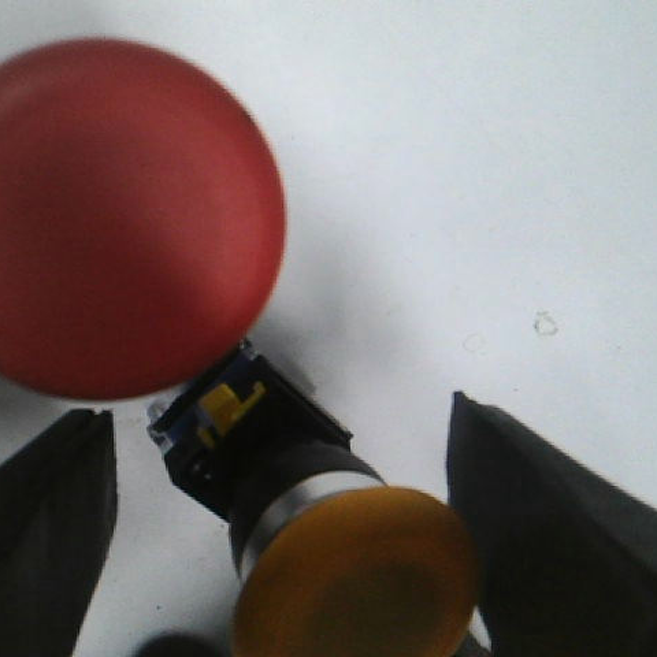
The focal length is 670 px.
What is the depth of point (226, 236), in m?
0.07
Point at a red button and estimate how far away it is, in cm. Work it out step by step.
Pixel: (96, 208)
Opposite edges: (97, 40), (97, 397)
Span in pixels = 397 − 40 = 357 px
Real span ≈ 3.6 cm
Distance = focal length × real span / span in pixels = 670 × 3.6 / 357 = 6.8 cm
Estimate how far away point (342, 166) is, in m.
0.16
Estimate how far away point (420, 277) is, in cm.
17.2
